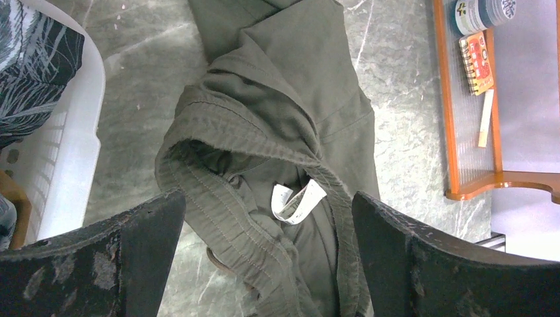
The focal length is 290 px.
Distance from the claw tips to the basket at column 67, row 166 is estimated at 11 cm.
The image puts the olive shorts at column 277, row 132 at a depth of 29 cm.
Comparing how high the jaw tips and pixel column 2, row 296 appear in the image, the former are higher.
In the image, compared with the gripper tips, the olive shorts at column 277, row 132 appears higher.
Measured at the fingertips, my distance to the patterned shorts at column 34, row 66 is 12 cm.
